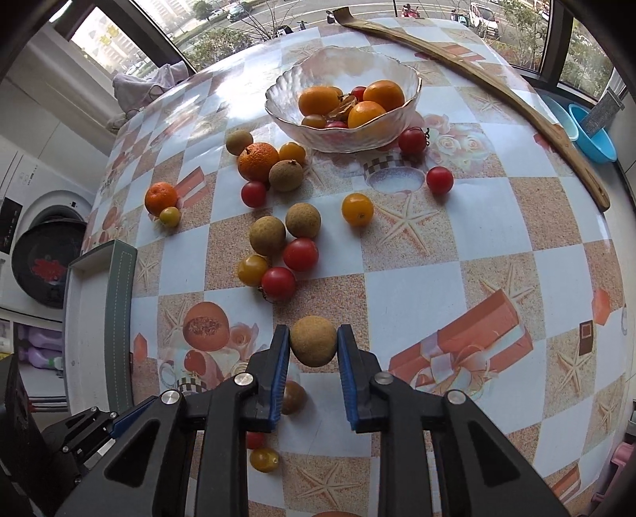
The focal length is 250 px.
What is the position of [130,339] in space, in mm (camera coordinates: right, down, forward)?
(-206, 76, 214)

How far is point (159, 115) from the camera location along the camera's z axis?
33.6 centimetres

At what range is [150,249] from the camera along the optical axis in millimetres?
233

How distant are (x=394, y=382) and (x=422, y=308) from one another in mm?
82

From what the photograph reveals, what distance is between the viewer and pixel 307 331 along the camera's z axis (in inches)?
4.40

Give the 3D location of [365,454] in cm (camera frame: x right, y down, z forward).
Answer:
(3.6, 12.2, 12.7)

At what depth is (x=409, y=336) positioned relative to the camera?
5.50 inches

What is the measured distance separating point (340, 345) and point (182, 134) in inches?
13.76

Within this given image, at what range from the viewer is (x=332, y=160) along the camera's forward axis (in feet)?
0.61

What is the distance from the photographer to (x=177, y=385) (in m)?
0.18

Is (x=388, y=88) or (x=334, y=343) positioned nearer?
(x=334, y=343)

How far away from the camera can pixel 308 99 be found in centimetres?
17.3

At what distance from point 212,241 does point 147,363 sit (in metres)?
0.15

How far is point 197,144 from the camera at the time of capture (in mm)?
254

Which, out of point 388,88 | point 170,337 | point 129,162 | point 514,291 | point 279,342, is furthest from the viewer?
point 129,162

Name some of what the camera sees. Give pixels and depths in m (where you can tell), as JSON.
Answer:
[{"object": "blue basin", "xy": [592, 139]}, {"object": "brown longan", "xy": [313, 346], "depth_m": 0.109}, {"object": "orange", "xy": [257, 161], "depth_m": 0.176}, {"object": "wooden stick", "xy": [517, 103]}, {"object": "glass bowl", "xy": [294, 123]}, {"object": "red tomato", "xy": [300, 255], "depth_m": 0.155}]

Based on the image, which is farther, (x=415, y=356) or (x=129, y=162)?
(x=129, y=162)

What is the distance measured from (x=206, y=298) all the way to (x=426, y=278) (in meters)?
0.17
